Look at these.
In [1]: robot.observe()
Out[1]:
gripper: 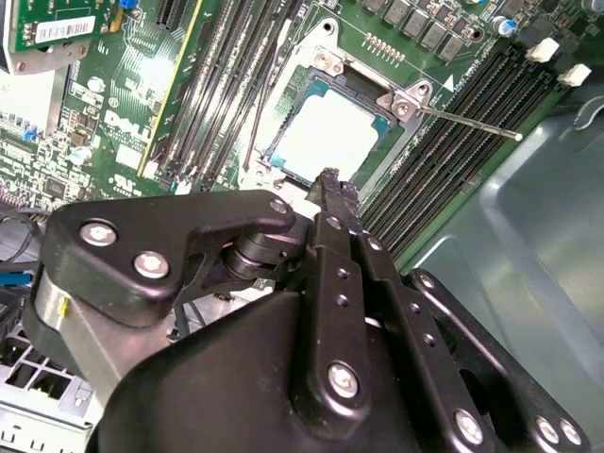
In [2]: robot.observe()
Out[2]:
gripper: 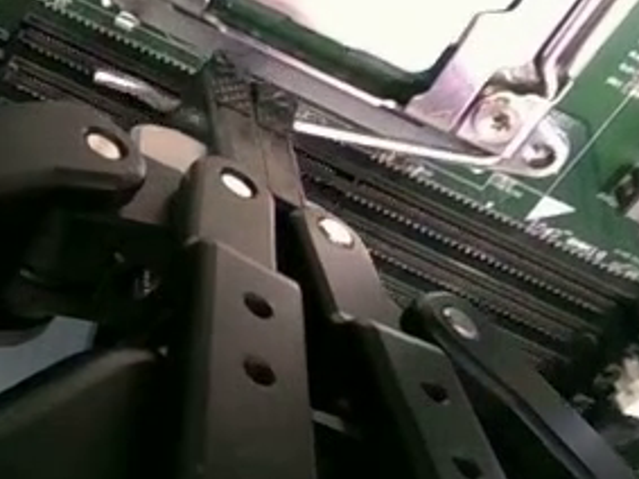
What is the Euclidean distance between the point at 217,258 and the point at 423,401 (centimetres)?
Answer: My estimate is 2.5 centimeters.
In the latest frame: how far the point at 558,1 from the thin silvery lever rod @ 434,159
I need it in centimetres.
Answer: Looks like 3.8 centimeters.
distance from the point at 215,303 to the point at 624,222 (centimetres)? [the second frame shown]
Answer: Straight line: 11.6 centimeters.
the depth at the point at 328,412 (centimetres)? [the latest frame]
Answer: 10.1 centimeters or so.
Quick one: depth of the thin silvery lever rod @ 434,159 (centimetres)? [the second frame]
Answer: It's about 17.7 centimeters away.
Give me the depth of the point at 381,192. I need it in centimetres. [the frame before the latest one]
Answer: Around 21.8 centimeters.
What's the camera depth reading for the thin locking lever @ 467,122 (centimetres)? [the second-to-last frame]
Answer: 15.3 centimeters or so.
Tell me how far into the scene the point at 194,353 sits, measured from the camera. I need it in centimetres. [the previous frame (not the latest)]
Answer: 6.2 centimeters or so.
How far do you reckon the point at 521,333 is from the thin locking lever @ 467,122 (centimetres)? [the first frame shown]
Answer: The distance is about 8.9 centimeters.
